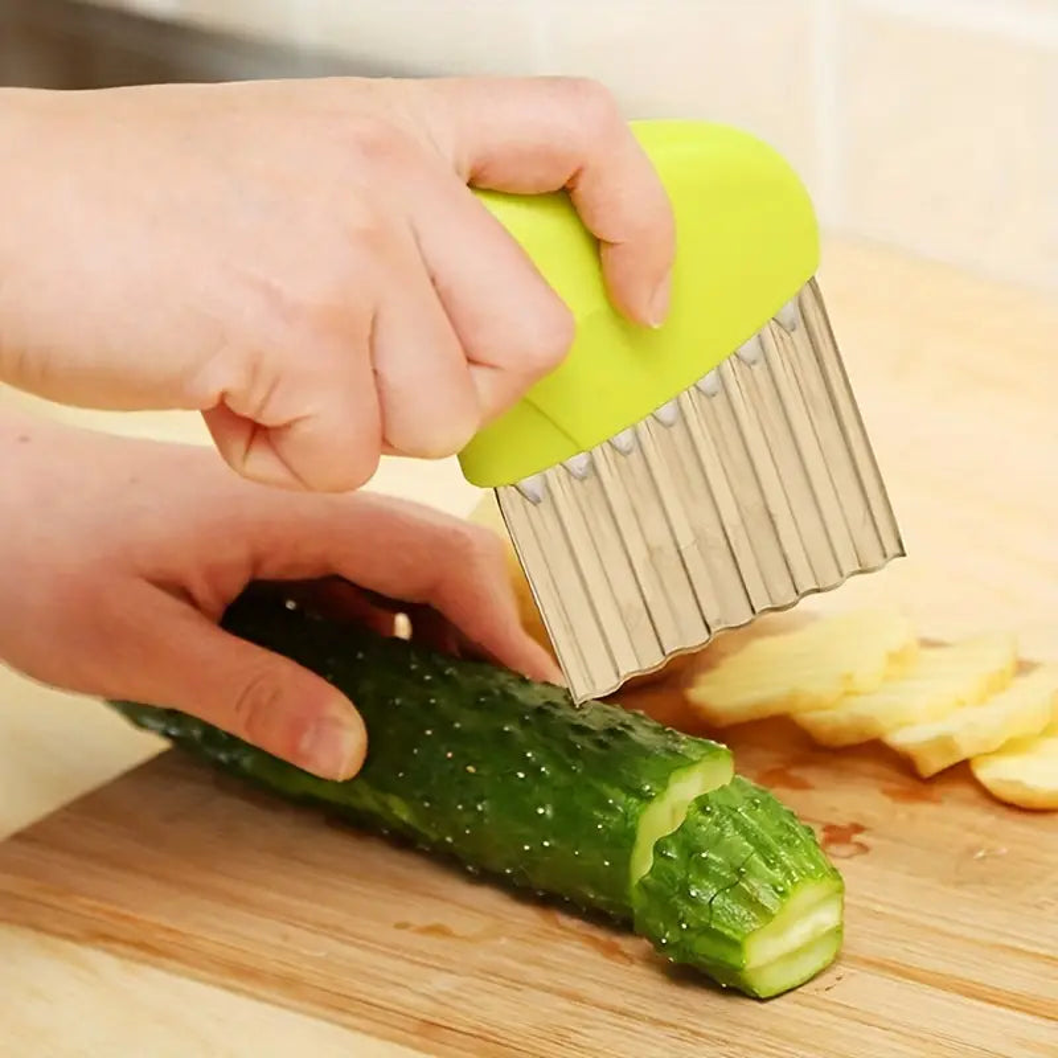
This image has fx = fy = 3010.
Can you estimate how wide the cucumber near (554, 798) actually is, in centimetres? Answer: 4.2cm
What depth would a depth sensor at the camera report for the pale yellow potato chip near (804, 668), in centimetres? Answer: 69.1cm
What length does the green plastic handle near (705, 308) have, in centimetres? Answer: 9.1cm
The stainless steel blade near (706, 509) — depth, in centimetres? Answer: 63.2cm
